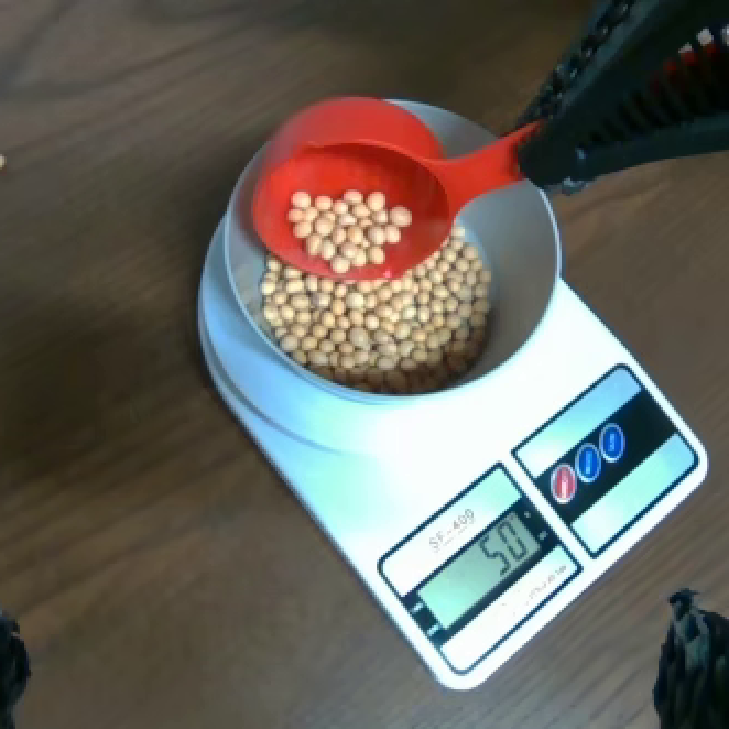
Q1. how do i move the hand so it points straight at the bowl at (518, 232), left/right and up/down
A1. Right: 0.066 m and up: 0.008 m.

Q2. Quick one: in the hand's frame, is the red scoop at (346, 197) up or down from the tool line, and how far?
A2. Up: 0.028 m.

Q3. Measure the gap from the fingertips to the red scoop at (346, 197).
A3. 0.169 m.

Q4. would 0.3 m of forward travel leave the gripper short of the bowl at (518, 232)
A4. Nope.

